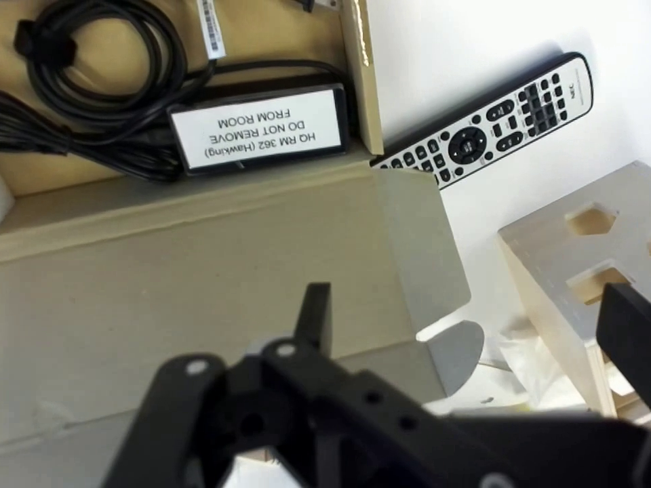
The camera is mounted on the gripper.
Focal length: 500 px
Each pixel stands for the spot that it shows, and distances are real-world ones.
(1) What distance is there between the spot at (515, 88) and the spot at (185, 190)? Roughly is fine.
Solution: 0.24 m
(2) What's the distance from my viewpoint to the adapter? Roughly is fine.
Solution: 0.32 m
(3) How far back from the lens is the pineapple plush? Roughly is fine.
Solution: I'd need a view that shows the pineapple plush, and this one doesn't.
